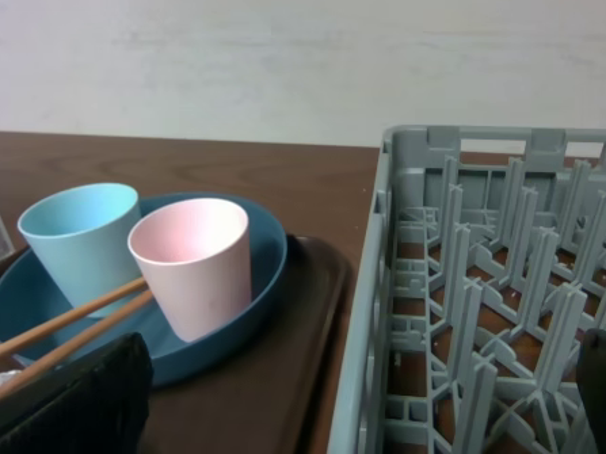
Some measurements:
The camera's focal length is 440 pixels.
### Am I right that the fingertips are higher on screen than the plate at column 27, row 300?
No.

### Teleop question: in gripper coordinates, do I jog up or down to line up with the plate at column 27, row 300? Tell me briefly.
You'd move down.

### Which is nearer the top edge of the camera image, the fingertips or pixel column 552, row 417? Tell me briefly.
The fingertips are nearer the top of the camera image than pixel column 552, row 417.

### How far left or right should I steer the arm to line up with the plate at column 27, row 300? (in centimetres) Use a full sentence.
The left/right gap between the gripper fingers and the plate at column 27, row 300 measures 23.2 cm left.

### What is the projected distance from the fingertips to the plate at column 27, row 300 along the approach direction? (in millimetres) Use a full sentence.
In the pointing direction, the distance still to close between the jaws and the plate at column 27, row 300 is 180 mm.

